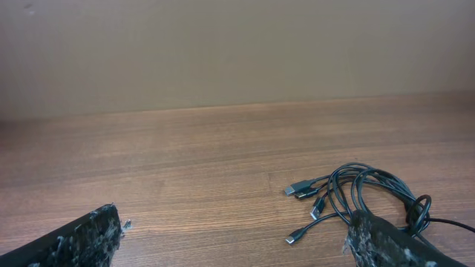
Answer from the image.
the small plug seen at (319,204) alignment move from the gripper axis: right 10.8 centimetres, down 15.1 centimetres
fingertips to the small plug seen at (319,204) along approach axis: 17.5 centimetres
